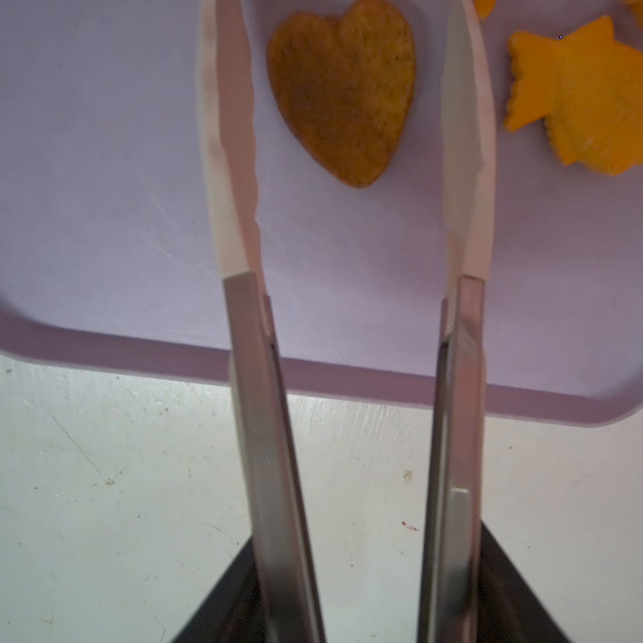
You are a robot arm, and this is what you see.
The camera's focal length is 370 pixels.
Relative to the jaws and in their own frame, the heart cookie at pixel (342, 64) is 1.3 cm to the left, 10.6 cm up and 8.5 cm forward.
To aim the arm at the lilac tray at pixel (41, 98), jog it 11.5 cm to the left and 9.7 cm up.
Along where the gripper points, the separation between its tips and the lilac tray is 7.9 cm.
